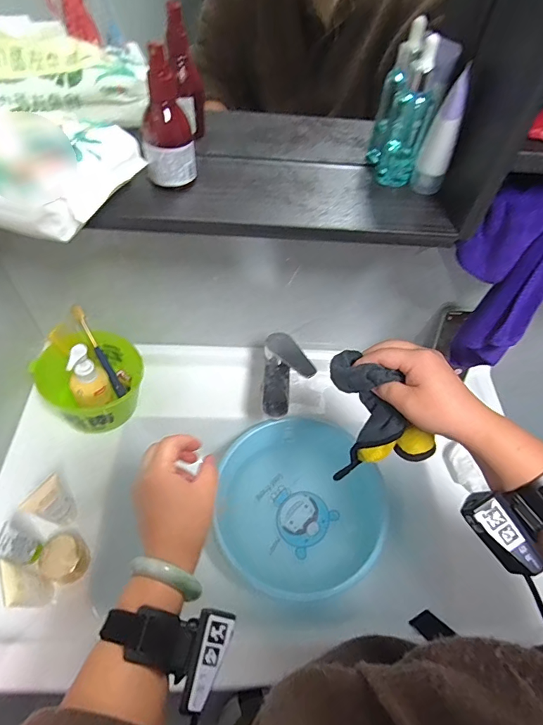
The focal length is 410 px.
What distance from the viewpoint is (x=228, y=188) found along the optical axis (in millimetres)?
413

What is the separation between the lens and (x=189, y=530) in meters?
0.359

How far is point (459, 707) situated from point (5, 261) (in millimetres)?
686

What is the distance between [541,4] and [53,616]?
75.9cm

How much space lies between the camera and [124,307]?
0.684m

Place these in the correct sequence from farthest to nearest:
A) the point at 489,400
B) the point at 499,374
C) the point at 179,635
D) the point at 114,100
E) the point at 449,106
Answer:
the point at 499,374 > the point at 489,400 > the point at 114,100 > the point at 449,106 > the point at 179,635

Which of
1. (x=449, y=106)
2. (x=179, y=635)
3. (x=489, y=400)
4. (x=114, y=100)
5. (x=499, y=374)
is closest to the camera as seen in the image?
(x=179, y=635)

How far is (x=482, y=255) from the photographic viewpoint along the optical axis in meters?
0.429

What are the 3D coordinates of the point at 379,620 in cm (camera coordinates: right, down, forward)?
(14.7, 35.2, 56.6)

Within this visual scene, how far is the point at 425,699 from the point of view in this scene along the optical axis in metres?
0.248

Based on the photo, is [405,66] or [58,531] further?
[58,531]

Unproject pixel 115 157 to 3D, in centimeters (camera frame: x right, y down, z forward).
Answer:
(-13.6, -17.8, 35.9)

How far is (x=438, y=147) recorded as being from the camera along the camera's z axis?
392mm

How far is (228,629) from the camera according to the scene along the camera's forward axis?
13.32 inches

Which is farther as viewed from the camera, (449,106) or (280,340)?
(280,340)

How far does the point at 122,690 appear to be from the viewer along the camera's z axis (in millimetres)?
284

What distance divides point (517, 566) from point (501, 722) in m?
0.142

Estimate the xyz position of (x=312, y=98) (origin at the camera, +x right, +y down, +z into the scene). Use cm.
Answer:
(8.1, -52.0, 81.6)

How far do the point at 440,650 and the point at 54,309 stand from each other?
671 mm

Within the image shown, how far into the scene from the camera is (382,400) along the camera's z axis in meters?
0.408

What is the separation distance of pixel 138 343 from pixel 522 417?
5.224 ft

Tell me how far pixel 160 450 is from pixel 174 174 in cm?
25.9

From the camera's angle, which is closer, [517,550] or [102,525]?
[517,550]
